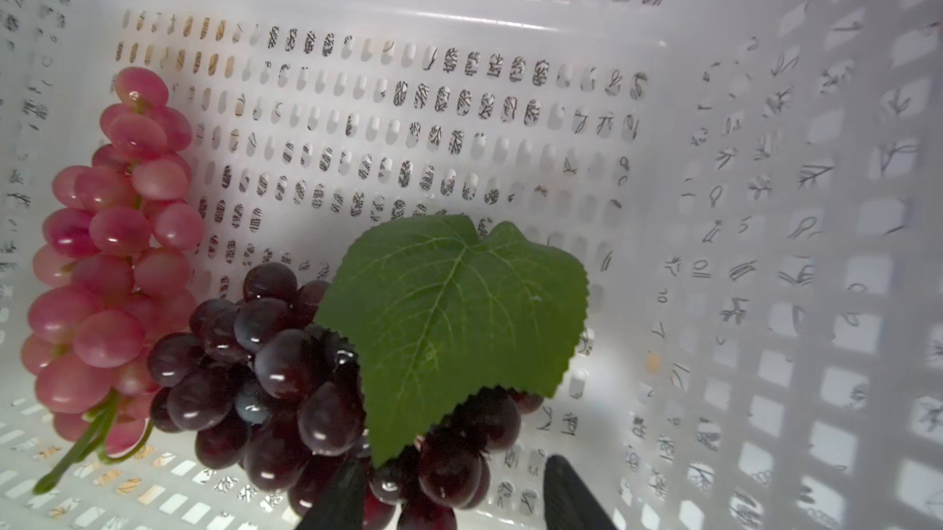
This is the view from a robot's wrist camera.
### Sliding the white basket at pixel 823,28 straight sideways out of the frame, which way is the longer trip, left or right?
left

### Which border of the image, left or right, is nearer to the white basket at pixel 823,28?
right

